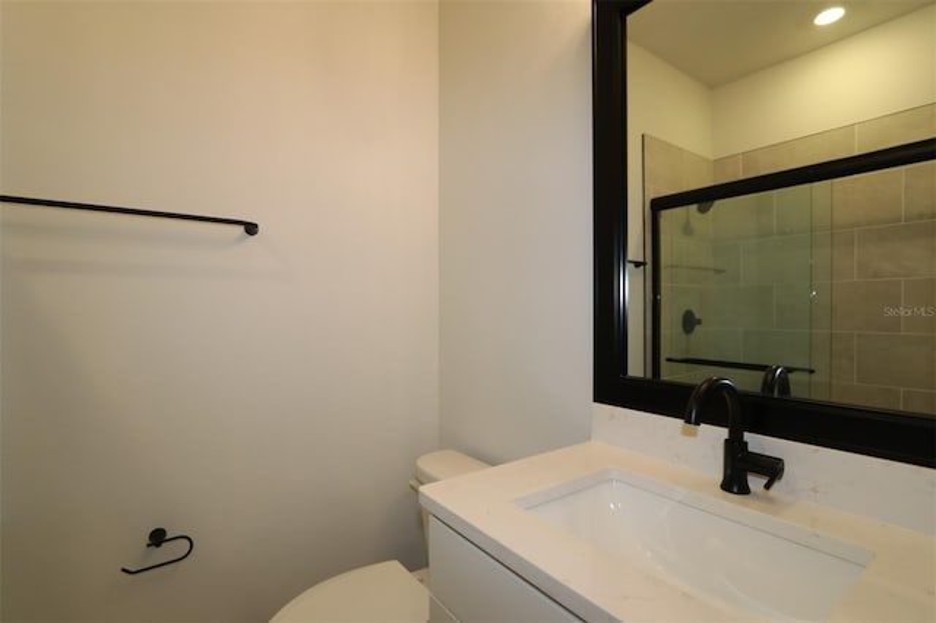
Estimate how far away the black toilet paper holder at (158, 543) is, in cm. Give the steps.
Edges: (120, 569), (194, 545)
True span ≈ 20.9 cm
Span in pixels = √((194 − 120)² + (569 − 545)²) = 78 px
Focal length ≈ 420 px
Depth = focal length × true span ÷ span in pixels = 420 × 20.9 ÷ 78 = 112.5 cm
